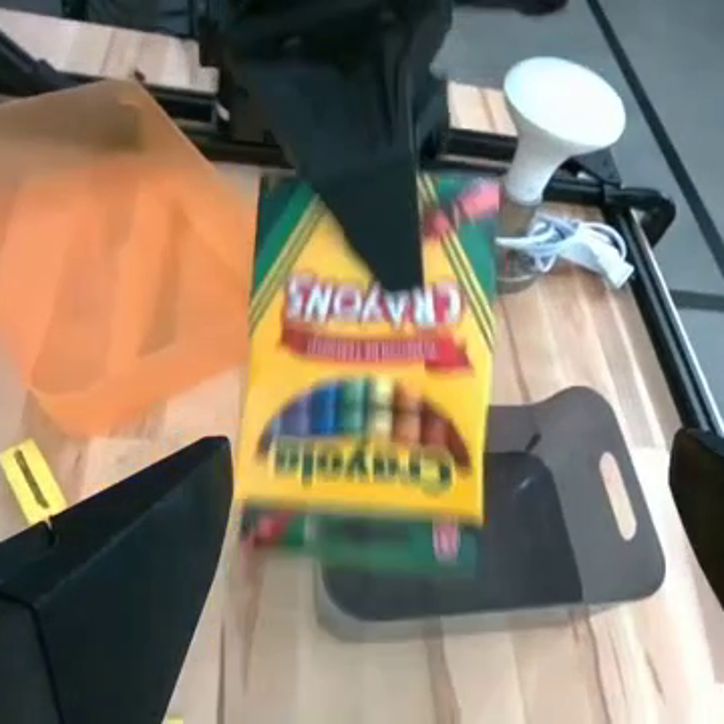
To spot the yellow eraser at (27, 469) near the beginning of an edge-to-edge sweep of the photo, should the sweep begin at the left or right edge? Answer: left
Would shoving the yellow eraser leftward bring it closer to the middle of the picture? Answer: no
